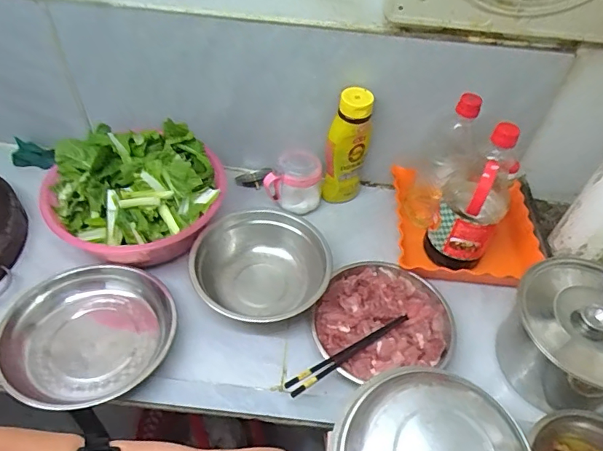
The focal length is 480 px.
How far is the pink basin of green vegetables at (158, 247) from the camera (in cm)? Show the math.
Endpoints: (40, 213), (227, 184)
Actual size ≈ 30.8 cm
Size in pixels = √((227 − 40)² + (213 − 184)²) = 189 px
Distance from the camera = focal length × actual size ÷ size in pixels = 480 × 30.8 ÷ 189 = 78.2 cm
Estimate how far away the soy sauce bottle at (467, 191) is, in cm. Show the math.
Endpoints: (515, 124), (439, 266)
Actual size ≈ 24.8 cm
Size in pixels = √((515 − 439)² + (266 − 124)²) = 161 px
Distance from the camera = focal length × actual size ÷ size in pixels = 480 × 24.8 ÷ 161 = 73.9 cm
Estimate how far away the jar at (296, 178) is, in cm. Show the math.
Endpoints: (295, 149), (296, 214)
Actual size ≈ 11.7 cm
Size in pixels = √((296 − 295)² + (214 − 149)²) = 65 px
Distance from the camera = focal length × actual size ÷ size in pixels = 480 × 11.7 ÷ 65 = 86.4 cm
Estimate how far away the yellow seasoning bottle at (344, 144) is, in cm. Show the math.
Endpoints: (359, 86), (335, 203)
Actual size ≈ 21.0 cm
Size in pixels = √((359 − 335)² + (203 − 86)²) = 119 px
Distance from the camera = focal length × actual size ÷ size in pixels = 480 × 21.0 ÷ 119 = 84.7 cm
